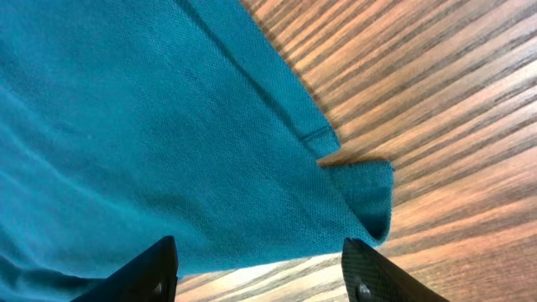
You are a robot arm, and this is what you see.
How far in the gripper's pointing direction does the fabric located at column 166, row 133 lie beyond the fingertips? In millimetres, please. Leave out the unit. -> 57
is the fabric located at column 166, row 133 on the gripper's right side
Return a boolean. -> False
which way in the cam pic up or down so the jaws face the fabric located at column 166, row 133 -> up
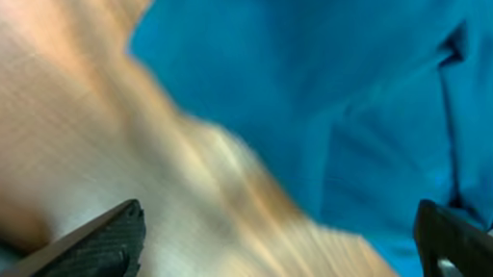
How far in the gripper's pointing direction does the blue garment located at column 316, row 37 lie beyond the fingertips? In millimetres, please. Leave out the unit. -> 175
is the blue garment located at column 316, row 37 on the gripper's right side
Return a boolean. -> True
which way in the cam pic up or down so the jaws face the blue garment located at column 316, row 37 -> up
